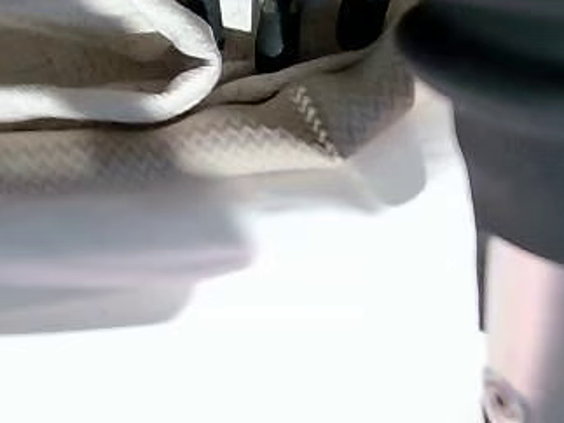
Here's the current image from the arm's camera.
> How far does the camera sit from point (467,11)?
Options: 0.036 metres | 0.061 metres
0.061 metres
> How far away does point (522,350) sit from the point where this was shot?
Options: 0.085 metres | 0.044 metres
0.085 metres
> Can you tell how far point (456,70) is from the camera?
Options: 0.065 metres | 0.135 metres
0.065 metres
